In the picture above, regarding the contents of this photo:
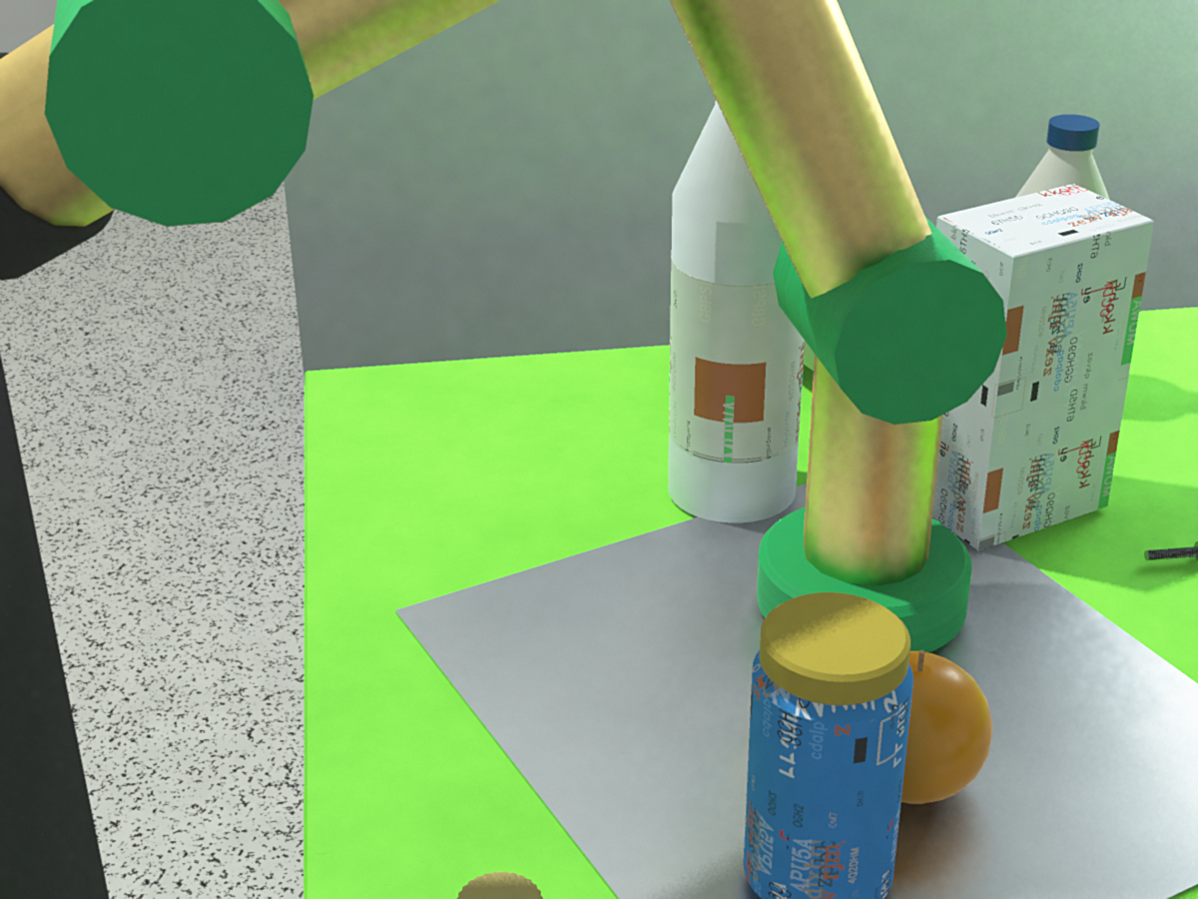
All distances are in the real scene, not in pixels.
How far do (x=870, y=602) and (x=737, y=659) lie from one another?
0.193 metres

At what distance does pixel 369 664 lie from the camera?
0.896 metres

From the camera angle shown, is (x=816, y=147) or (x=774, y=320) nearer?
(x=816, y=147)

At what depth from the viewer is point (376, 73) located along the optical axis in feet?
4.209

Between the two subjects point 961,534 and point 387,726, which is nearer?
point 387,726

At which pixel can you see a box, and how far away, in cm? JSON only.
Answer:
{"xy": [1046, 365], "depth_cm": 93.8}

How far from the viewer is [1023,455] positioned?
0.962 meters

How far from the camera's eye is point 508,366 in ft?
3.889

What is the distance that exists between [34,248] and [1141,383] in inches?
30.41

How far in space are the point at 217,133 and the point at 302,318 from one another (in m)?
0.808

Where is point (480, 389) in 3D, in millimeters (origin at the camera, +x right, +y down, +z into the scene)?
(-78, -40, 1157)

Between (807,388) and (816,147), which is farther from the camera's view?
(807,388)

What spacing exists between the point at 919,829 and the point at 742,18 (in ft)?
1.197

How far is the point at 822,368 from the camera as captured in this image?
2.793 feet

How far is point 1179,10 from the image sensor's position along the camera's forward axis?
1.349 m

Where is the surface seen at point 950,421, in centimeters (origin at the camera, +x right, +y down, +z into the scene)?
(19.6, -1.6, 97.1)

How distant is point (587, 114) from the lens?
4.336ft

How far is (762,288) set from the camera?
93.4 cm

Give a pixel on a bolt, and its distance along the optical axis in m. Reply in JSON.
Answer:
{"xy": [1172, 552], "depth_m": 0.968}
